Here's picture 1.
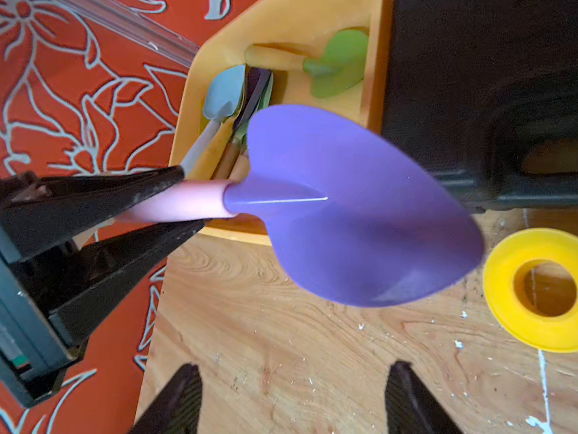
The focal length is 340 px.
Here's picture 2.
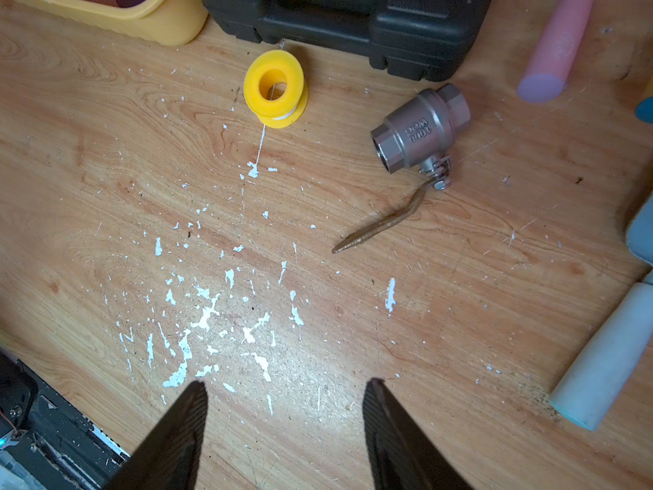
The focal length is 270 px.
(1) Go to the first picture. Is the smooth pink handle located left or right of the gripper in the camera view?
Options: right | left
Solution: left
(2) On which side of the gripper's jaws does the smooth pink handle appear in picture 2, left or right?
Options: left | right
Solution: right
